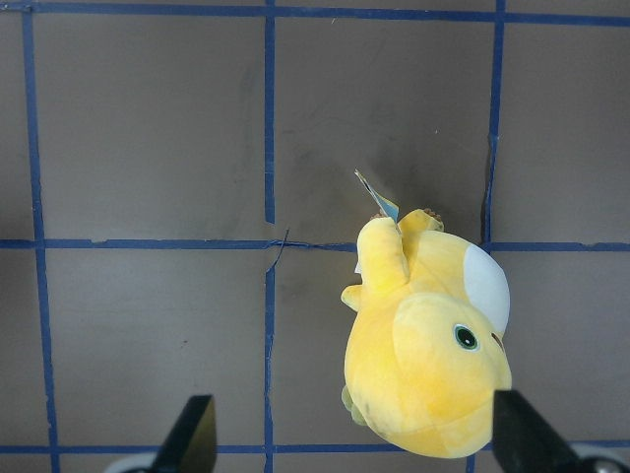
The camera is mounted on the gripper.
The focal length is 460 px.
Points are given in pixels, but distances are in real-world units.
**Question:** I'd like to know the distance between the spot at (275, 163) and the spot at (556, 264).
**Answer:** Somewhere around 32.6cm.

**Question:** Let me check the distance from the spot at (284, 60) to the spot at (609, 212).
**Answer:** The distance is about 38.4cm.

**Question:** Could you work out the distance between the spot at (571, 254) and the spot at (372, 276)?
**Answer:** Around 26.9cm, point to point.

**Question:** How far away does the spot at (275, 163) sit from the point where this was shot?
**Answer:** About 47.9cm.

**Question:** What's the camera depth reading for the spot at (609, 212)?
**Answer:** About 49.5cm.

**Question:** How far back from the lens is the spot at (533, 297)?
**Answer:** Looks like 50.6cm.

